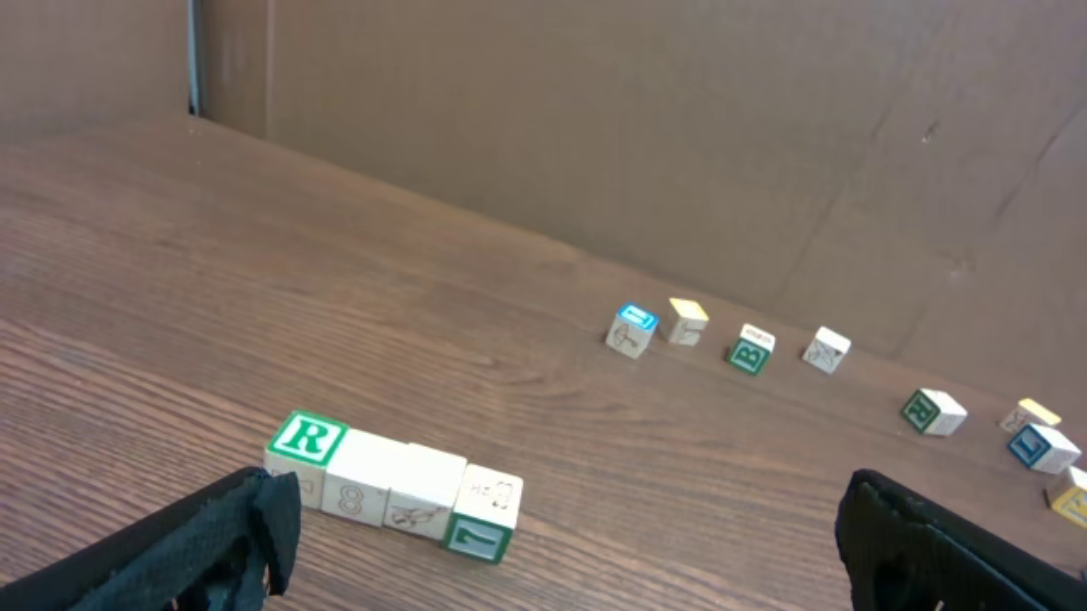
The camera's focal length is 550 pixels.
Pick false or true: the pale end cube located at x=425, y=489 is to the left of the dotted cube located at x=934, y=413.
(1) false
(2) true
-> 2
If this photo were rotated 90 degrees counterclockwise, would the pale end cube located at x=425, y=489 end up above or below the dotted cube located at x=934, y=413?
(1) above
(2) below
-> 2
